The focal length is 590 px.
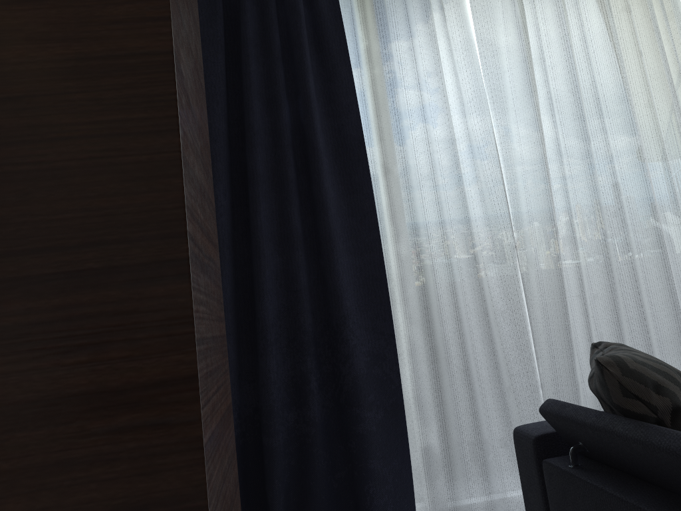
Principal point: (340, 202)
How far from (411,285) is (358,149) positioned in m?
0.62

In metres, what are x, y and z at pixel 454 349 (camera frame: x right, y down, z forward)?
(0.48, 0.61, 2.45)

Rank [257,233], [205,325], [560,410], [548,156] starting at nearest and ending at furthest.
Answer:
[205,325]
[560,410]
[257,233]
[548,156]

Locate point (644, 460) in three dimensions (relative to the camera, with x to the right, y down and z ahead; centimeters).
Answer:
(67, 57, 130)

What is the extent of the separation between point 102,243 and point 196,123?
1.08ft

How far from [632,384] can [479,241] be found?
122cm

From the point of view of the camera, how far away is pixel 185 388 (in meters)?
0.70

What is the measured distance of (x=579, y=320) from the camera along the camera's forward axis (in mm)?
2537

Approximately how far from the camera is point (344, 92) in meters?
2.55

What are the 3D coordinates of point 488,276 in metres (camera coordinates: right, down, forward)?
(0.64, 0.32, 2.55)

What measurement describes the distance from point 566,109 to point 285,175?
136cm

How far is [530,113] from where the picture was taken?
8.72 ft

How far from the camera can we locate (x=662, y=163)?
272 centimetres

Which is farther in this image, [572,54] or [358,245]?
[572,54]

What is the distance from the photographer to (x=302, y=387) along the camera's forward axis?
7.46 ft

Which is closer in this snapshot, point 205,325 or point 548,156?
point 205,325

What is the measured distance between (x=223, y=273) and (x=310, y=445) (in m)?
0.73

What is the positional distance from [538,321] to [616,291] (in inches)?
14.4

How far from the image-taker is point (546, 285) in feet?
8.39

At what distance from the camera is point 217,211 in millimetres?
2328

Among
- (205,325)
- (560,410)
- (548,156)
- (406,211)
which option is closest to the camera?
(205,325)

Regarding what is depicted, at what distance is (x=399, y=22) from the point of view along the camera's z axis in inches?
109
